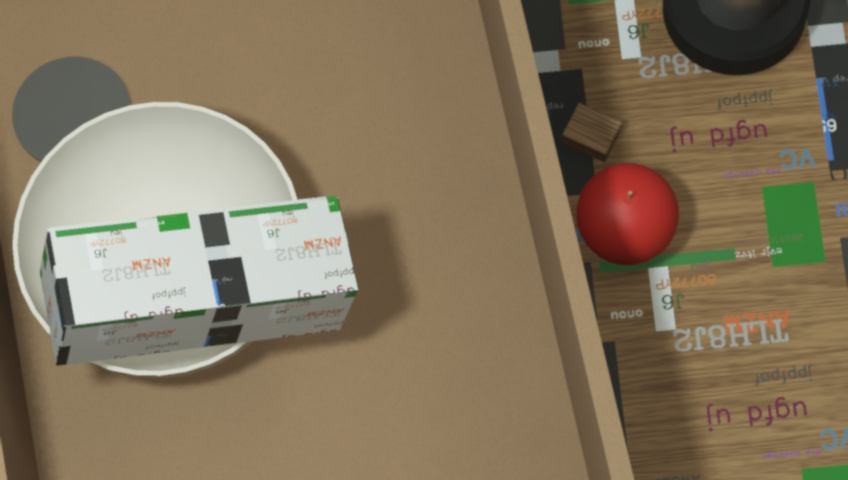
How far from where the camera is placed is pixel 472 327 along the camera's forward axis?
6.305 feet

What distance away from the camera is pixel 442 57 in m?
1.99

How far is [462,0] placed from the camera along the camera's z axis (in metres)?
2.00

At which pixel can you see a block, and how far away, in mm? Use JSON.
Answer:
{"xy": [592, 132], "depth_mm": 1952}

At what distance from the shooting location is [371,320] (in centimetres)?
192.6

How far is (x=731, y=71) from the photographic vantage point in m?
1.97

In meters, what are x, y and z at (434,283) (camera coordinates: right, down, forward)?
(0.007, 0.031, 1.933)

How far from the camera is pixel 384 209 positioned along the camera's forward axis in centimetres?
195.3

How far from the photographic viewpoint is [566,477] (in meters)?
1.88

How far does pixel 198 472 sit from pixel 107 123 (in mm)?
251

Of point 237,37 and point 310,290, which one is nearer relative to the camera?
point 310,290

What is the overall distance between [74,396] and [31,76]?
24.5 cm

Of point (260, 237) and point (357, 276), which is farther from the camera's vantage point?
point (357, 276)

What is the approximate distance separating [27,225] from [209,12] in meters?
0.23

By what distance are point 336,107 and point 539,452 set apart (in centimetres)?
29.6

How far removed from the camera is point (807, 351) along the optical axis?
6.272 ft

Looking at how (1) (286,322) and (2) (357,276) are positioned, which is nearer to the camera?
(1) (286,322)

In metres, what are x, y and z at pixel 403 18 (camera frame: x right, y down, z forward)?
(-0.015, -0.162, 2.001)
